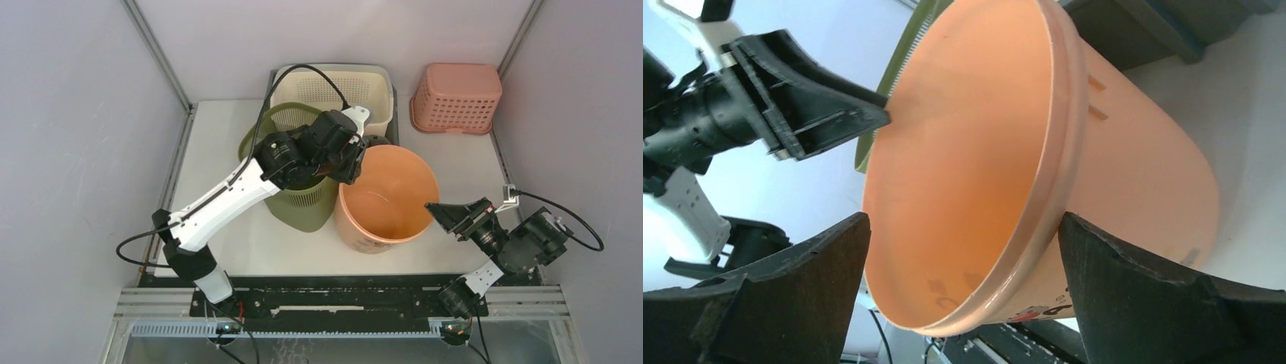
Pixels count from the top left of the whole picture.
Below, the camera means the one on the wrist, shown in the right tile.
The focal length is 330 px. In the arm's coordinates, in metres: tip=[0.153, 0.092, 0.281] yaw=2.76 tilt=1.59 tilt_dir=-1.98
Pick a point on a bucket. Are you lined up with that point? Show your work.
Bucket: pixel (969, 151)
Spot straight below the gripper: (1240, 325)
Offset right in the image ≈ -0.066 m
Offset up in the image ≈ 0.130 m
Image right, in the arm's axes = (cos(yaw), sin(yaw)) = (cos(2.76), sin(2.76)) = (-0.928, 0.372)
Image up, in the arm's axes = (-sin(yaw), cos(yaw)) = (-0.372, -0.928)
Move = offset right * image right + offset up * image up = -0.066 * (-0.928, 0.372) + 0.130 * (-0.372, -0.928) = (0.013, -0.145) m
Target = tip + move = (0.153, 0.092) + (0.013, -0.145) = (0.166, -0.053) m
Distance to move = sqrt(0.013^2 + (-0.145)^2) = 0.146 m
Lined up (within 0.02 m)? 0.146 >= 0.02, so no
